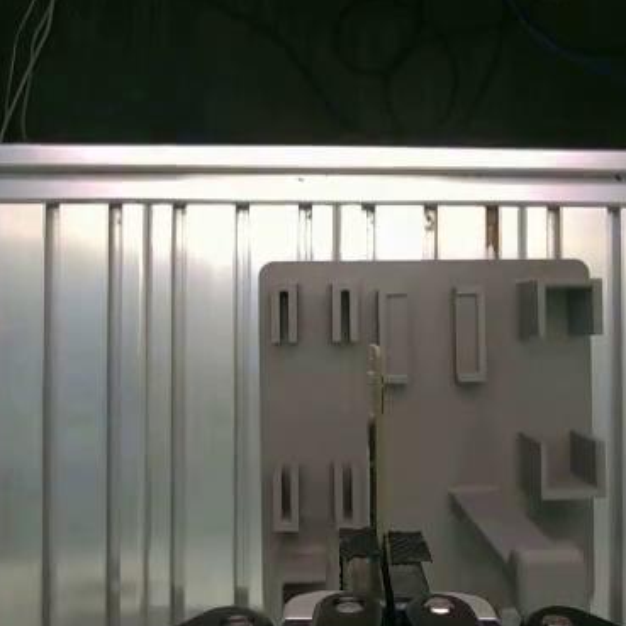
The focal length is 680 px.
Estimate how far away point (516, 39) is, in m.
1.280
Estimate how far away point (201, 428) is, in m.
0.421
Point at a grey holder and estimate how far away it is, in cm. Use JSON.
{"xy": [492, 448], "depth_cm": 41.8}
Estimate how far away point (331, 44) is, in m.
1.269
